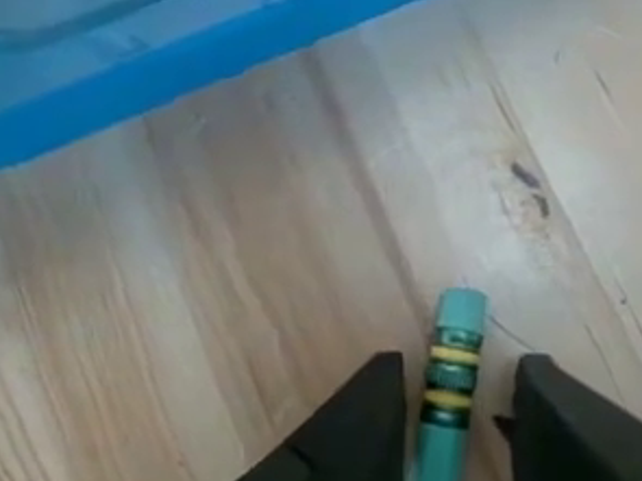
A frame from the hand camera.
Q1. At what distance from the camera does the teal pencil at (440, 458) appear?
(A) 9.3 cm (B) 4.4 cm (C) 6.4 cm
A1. A

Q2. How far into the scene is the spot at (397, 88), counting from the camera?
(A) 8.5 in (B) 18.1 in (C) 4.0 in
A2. C

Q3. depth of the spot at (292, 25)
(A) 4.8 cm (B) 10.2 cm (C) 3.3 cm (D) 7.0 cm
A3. B

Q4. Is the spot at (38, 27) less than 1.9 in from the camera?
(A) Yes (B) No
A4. B

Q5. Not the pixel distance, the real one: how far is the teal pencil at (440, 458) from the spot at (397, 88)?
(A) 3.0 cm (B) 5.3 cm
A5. B

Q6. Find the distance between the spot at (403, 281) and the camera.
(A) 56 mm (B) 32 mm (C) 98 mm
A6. C

